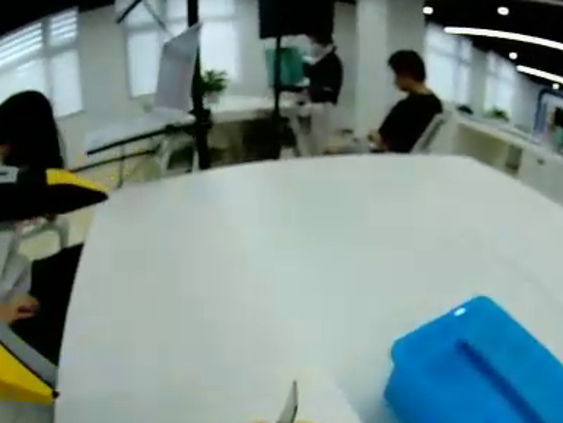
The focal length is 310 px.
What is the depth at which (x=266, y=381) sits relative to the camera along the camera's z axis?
0.696 feet

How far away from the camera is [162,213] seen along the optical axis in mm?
494

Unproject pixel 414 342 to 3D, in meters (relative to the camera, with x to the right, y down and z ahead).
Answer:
(0.094, 0.087, 0.187)

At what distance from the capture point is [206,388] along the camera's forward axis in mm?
204

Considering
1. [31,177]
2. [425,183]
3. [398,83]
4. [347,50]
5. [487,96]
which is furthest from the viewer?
[487,96]

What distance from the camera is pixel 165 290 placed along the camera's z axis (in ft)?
1.025

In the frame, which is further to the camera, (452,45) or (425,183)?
(452,45)

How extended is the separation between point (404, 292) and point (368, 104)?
13.054ft

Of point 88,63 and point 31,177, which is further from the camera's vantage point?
point 88,63

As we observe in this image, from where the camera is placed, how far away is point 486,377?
7.76 inches

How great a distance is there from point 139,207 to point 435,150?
2.990 metres

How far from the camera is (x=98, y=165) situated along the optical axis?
3817 millimetres

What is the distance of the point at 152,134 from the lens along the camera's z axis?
658mm

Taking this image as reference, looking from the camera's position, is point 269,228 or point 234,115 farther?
point 234,115

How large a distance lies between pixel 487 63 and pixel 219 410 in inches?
257.87

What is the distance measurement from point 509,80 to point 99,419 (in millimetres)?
7054

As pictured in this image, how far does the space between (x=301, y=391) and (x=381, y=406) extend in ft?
0.209

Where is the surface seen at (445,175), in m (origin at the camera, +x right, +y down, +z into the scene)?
(0.429, -0.111, 0.734)

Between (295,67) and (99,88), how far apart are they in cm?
333.7

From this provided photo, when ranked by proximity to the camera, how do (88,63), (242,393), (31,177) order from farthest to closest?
1. (88,63)
2. (242,393)
3. (31,177)

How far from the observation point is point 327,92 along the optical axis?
2.219 m

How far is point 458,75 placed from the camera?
4.478 meters

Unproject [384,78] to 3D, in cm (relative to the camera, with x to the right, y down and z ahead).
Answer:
(124.9, -171.1, 345.9)
